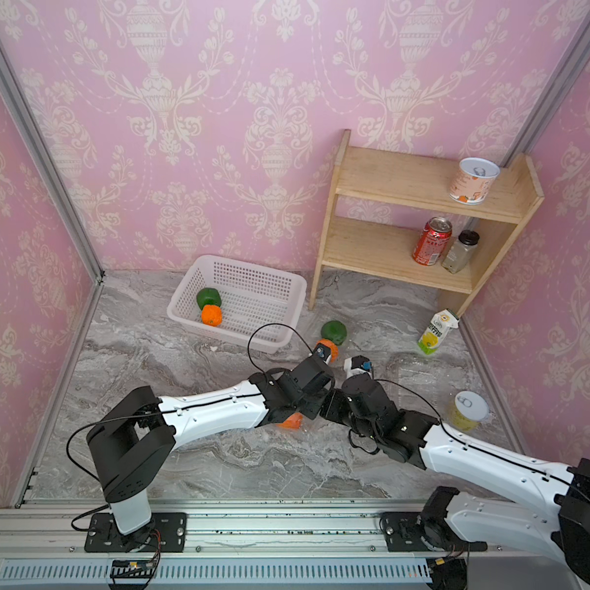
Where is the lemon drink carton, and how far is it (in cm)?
(432, 336), 97.4 cm
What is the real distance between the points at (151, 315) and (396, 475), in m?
0.783
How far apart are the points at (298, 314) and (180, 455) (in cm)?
45.9
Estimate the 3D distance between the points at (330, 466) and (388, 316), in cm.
49.3
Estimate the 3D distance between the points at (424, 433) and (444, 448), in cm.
3.8
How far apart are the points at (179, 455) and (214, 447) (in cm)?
8.3
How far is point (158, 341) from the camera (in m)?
1.059
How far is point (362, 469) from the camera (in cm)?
83.5
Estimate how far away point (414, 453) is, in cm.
58.0
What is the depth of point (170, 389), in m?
0.963
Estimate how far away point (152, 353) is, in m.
1.036
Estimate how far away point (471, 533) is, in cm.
60.4
